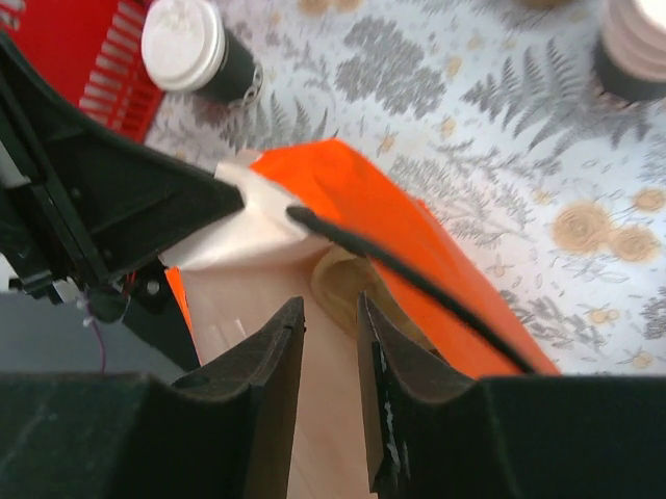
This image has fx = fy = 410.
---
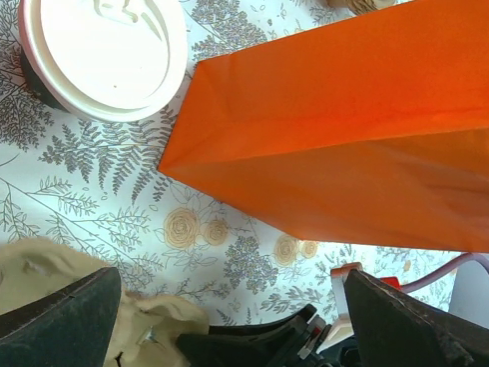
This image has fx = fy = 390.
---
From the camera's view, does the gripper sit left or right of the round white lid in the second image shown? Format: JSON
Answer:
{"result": "right"}
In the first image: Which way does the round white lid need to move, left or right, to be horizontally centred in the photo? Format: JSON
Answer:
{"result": "right"}
